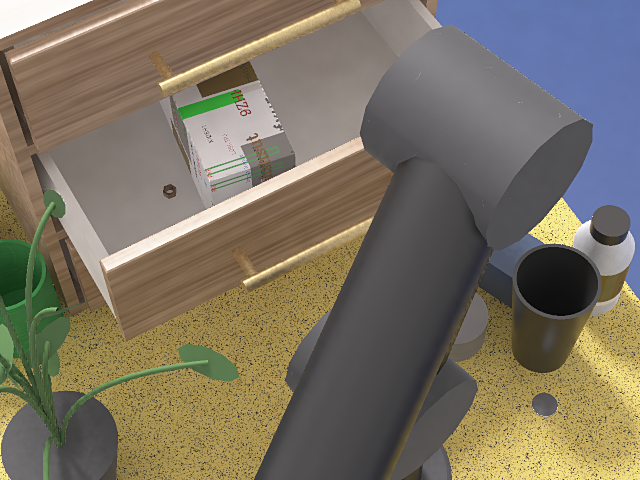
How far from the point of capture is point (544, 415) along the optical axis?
1.046 meters

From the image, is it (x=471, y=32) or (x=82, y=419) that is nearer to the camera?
(x=82, y=419)

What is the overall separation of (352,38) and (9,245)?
334 millimetres

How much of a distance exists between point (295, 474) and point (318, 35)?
53.3 cm

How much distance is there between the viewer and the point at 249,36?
3.072 feet

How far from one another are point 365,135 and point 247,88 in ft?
0.939

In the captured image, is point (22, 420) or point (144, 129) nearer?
point (22, 420)

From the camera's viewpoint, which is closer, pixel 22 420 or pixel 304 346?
pixel 304 346

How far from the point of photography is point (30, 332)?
81.4 centimetres

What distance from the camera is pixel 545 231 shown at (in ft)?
3.758

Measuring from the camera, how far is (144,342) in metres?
1.091

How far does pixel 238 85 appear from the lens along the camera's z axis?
0.989 meters

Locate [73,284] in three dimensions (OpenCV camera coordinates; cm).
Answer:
(-20.9, 3.8, 111.2)

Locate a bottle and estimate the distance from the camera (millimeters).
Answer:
(607, 251), 1030 millimeters

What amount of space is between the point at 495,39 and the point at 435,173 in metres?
1.698

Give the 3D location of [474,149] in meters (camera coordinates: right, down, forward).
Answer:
(0.079, -0.047, 0.673)

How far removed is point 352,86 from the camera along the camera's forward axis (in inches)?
42.58

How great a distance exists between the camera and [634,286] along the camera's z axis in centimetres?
204.5
